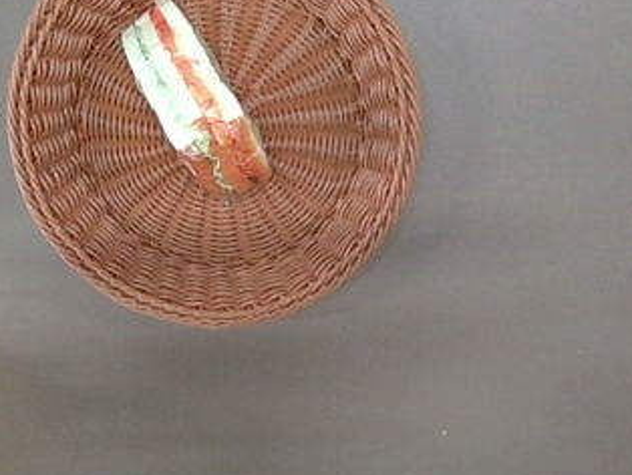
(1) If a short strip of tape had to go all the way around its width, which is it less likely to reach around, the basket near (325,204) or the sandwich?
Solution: the basket
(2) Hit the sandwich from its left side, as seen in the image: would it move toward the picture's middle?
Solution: yes
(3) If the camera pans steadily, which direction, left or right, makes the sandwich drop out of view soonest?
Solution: right
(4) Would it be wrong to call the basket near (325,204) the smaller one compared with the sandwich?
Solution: yes
